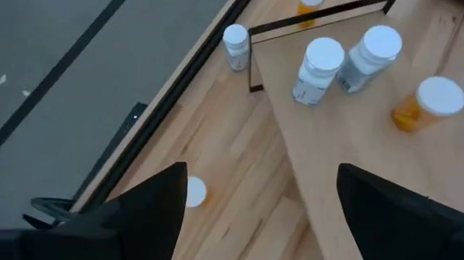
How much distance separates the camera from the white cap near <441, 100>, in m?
Somewhere near 0.288 m.
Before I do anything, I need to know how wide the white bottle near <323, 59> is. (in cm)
Best guess: 3.6 cm.
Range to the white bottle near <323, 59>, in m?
0.292 m.
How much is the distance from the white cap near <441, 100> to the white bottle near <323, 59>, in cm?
Somewhere around 12.6 cm.
